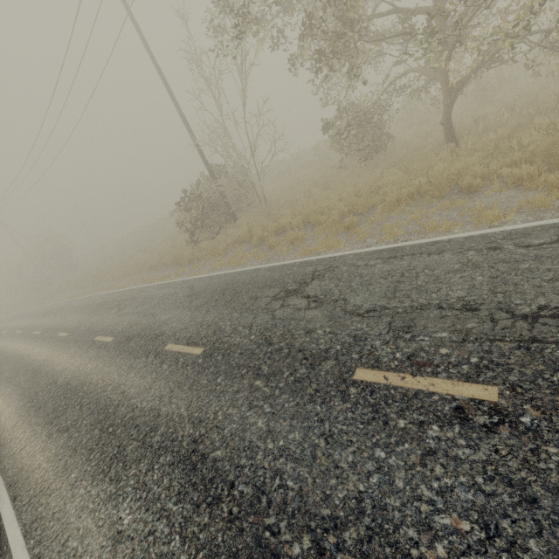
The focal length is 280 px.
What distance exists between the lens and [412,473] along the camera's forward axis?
2529mm

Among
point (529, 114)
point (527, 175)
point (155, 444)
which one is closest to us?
point (155, 444)

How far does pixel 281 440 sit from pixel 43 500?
4.32 meters

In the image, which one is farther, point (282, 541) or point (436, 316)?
point (436, 316)

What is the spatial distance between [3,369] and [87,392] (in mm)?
9478

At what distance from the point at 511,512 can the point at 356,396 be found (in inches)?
62.1

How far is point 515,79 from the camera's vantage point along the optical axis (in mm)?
13906

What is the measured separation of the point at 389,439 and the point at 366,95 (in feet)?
44.1

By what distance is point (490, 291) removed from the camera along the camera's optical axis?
388cm

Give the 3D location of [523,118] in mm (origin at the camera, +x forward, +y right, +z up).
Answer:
(9422, 8229, 5432)

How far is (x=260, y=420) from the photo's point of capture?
12.4ft

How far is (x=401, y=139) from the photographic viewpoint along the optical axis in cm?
1446

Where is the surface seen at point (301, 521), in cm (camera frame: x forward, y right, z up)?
(262, 21, -227)

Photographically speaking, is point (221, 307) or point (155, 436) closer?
point (155, 436)

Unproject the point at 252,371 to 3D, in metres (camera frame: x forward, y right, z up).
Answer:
(4.67, -0.45, -1.54)

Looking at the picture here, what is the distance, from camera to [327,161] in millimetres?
21391

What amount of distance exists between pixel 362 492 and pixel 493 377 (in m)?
1.76

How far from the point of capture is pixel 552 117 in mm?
8445

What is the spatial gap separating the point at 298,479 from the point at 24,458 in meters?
6.37

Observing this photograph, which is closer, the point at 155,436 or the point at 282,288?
the point at 155,436

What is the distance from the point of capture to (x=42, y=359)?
430 inches

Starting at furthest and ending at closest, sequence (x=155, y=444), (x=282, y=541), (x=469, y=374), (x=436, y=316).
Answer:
1. (x=155, y=444)
2. (x=436, y=316)
3. (x=469, y=374)
4. (x=282, y=541)
